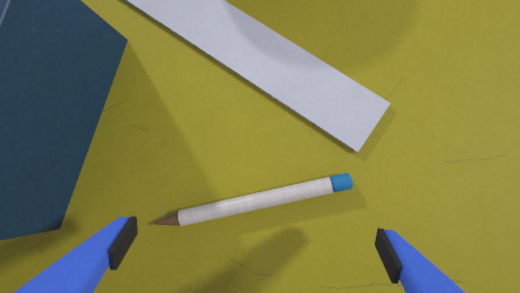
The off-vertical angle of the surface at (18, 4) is 0°.
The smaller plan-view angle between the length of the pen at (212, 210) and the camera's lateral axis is 12°.
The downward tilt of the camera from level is 81°.
